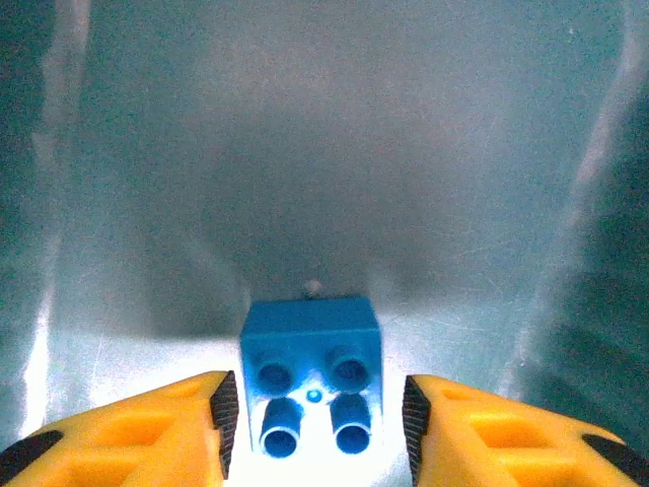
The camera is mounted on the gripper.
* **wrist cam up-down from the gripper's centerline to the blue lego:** 0.013 m up.
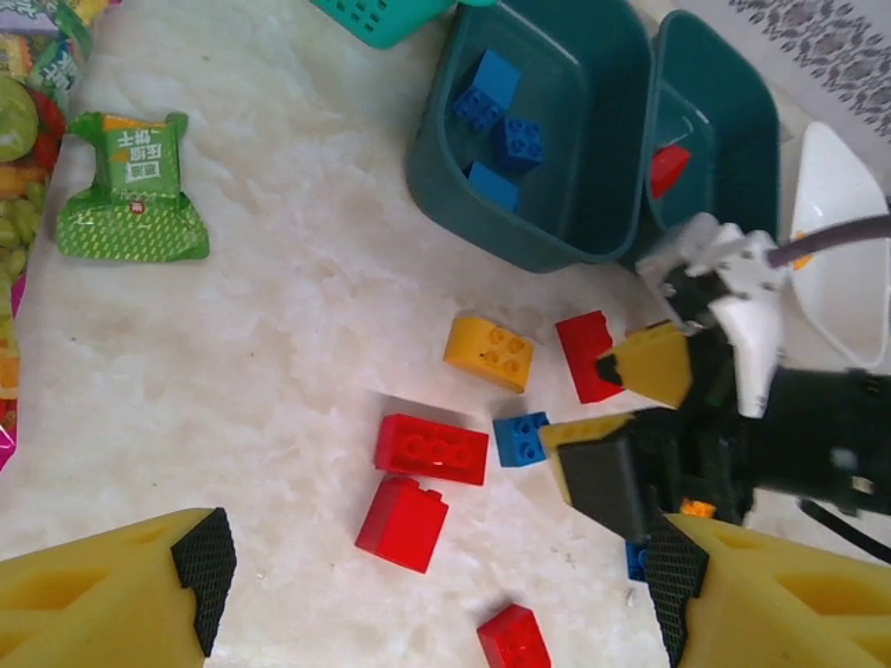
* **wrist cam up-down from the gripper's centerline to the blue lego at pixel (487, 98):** 0.056 m up.
